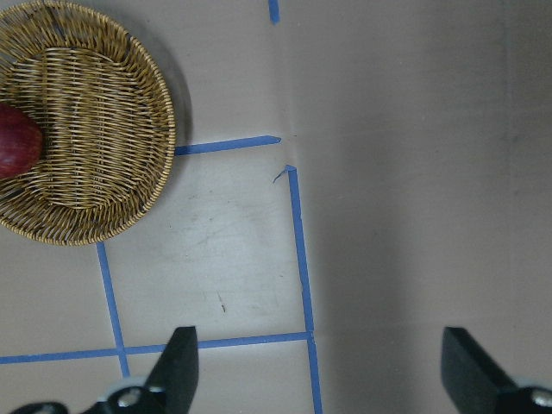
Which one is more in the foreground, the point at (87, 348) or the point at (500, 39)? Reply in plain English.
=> The point at (500, 39) is the nearer one.
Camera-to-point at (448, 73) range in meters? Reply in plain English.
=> The point at (448, 73) sits about 0.420 m away.
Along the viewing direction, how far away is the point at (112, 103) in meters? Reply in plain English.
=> The depth is 0.435 m.
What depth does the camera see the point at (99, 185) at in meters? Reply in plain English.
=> The camera is 0.453 m from the point at (99, 185).
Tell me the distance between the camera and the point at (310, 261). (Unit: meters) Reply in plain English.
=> Maybe 0.463 m.
